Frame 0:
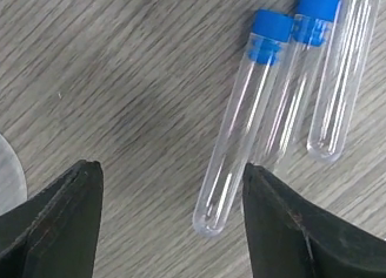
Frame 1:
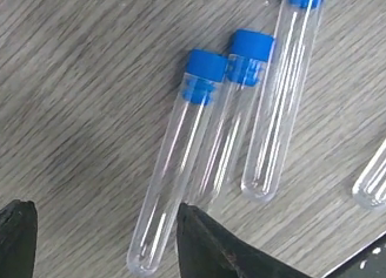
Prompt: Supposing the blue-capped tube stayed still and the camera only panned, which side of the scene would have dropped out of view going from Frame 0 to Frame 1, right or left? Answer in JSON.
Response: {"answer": "left"}

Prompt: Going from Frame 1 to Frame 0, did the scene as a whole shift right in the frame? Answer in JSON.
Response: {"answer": "yes"}

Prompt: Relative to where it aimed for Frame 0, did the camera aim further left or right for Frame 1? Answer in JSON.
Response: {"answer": "right"}

